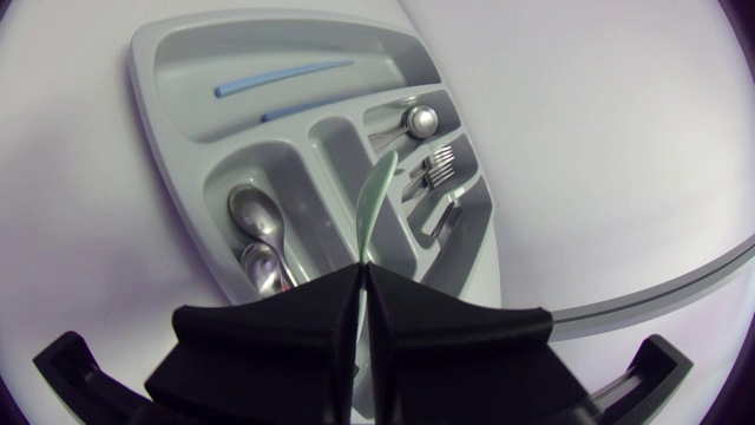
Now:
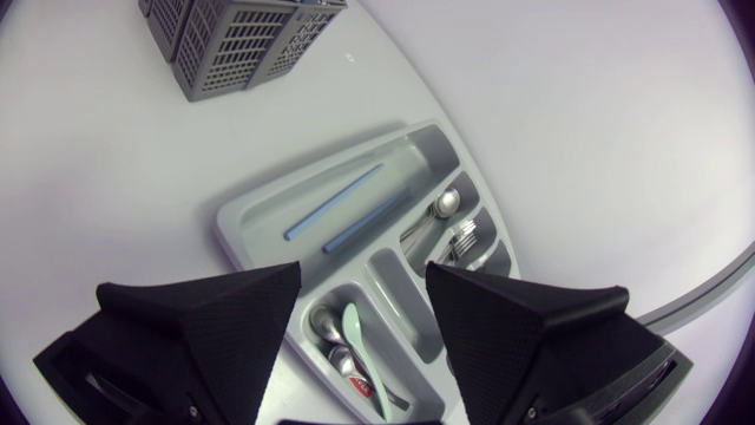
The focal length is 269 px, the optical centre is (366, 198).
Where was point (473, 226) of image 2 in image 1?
[451, 156]
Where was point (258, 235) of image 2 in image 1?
[182, 84]
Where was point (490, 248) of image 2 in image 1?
[468, 182]
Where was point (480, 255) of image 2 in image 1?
[457, 187]
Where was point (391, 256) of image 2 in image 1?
[347, 134]
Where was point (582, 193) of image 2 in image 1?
[567, 154]
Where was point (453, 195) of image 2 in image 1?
[431, 115]
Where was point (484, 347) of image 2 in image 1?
on the gripper
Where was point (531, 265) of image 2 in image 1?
[506, 226]
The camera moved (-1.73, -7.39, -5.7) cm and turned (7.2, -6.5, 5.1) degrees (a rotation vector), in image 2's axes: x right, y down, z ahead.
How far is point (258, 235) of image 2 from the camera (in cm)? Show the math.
Same point in image 1: (182, 84)
Lens distortion: too large to triangulate
Depth ≈ 20.4 cm
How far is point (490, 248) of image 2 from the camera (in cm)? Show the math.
Same point in image 1: (468, 182)
Lens distortion: too large to triangulate
Depth ≈ 37.6 cm
